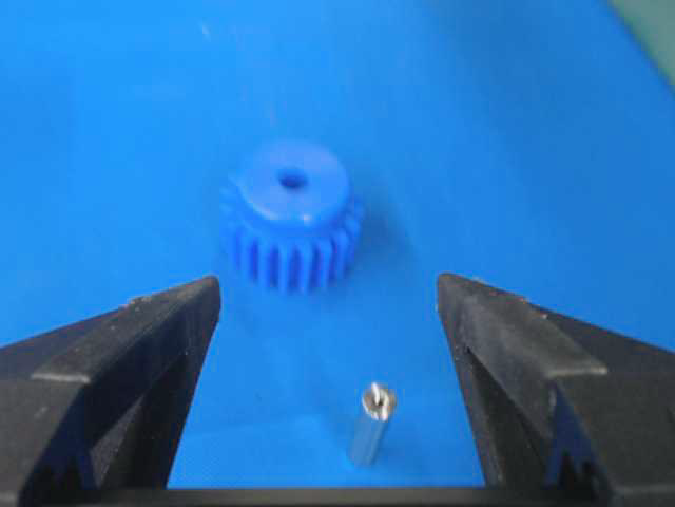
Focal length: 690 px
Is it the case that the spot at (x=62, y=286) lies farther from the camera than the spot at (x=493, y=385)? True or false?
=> true
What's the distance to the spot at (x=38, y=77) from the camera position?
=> approx. 392 millimeters
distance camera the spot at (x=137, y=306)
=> approx. 129 millimeters
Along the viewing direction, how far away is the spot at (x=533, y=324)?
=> approx. 113 millimeters
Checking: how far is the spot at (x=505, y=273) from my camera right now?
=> approx. 330 millimeters
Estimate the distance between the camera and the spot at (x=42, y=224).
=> approx. 325 millimeters
